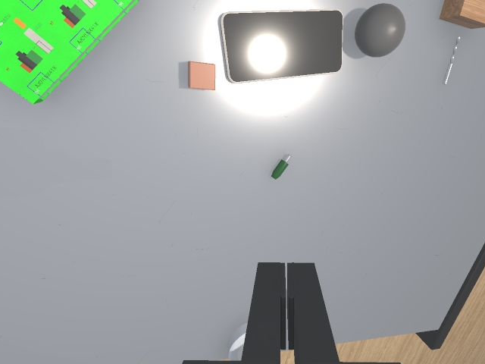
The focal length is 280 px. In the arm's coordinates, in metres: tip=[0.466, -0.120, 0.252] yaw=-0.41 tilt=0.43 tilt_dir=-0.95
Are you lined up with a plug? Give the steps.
Plug: pixel (280, 168)
Spot straight below the gripper: (203, 139)
Gap right in the image ≈ 0.094 m
Gap up in the image ≈ -0.044 m
Image right, in the arm's axes = (cos(yaw), sin(yaw)) = (cos(-0.41), sin(-0.41)) = (0.917, -0.399)
Image up, in the arm's axes = (-sin(yaw), cos(yaw)) = (0.399, 0.917)
Move = gap right · image right + gap up · image up = 0.094 · (0.917, -0.399) + (-0.044) · (0.399, 0.917) = (0.069, -0.078) m
Goal = tip + move = (0.466, -0.120) + (0.069, -0.078) = (0.535, -0.198) m
Length of the move = √(0.069² + (-0.078)²) = 0.104 m
Lined up (within 0.02 m)? 0.104 ≥ 0.02, so no
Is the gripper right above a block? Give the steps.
Block: pixel (470, 12)
Spot straight below the gripper: (203, 139)
Gap right in the image ≈ 0.352 m
Gap up in the image ≈ 0.144 m
Image right, in the arm's axes = (cos(yaw), sin(yaw)) = (cos(-0.41), sin(-0.41)) = (0.917, -0.399)
Image up, in the arm's axes = (-sin(yaw), cos(yaw)) = (0.399, 0.917)
Move = gap right · image right + gap up · image up = 0.352 · (0.917, -0.399) + 0.144 · (0.399, 0.917) = (0.380, -0.008) m
Goal = tip + move = (0.466, -0.120) + (0.380, -0.008) = (0.846, -0.128) m
Length of the move = √(0.380² + (-0.008)²) = 0.380 m
Lined up (within 0.02 m)? 0.380 ≥ 0.02, so no
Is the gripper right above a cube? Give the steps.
Cube: pixel (202, 75)
Spot straight below the gripper: (203, 139)
Gap right in the image ≈ 0.001 m
Gap up in the image ≈ 0.072 m
Image right, in the arm's axes = (cos(yaw), sin(yaw)) = (cos(-0.41), sin(-0.41)) = (0.917, -0.399)
Image up, in the arm's axes = (-sin(yaw), cos(yaw)) = (0.399, 0.917)
Move = gap right · image right + gap up · image up = 0.001 · (0.917, -0.399) + 0.072 · (0.399, 0.917) = (0.030, 0.066) m
Goal = tip + move = (0.466, -0.120) + (0.030, 0.066) = (0.496, -0.054) m
Length of the move = √(0.030² + 0.066²) = 0.072 m
Lined up (within 0.02 m)? 0.072 ≥ 0.02, so no
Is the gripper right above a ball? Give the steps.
Ball: pixel (380, 30)
Spot straight below the gripper: (203, 139)
Gap right in the image ≈ 0.196 m
Gap up in the image ≈ 0.117 m
Image right, in the arm's axes = (cos(yaw), sin(yaw)) = (cos(-0.41), sin(-0.41)) = (0.917, -0.399)
Image up, in the arm's axes = (-sin(yaw), cos(yaw)) = (0.399, 0.917)
Move = gap right · image right + gap up · image up = 0.196 · (0.917, -0.399) + 0.117 · (0.399, 0.917) = (0.226, 0.029) m
Goal = tip + move = (0.466, -0.120) + (0.226, 0.029) = (0.692, -0.091) m
Length of the move = √(0.226² + 0.029²) = 0.228 m
Lined up (within 0.02 m)? 0.228 ≥ 0.02, so no
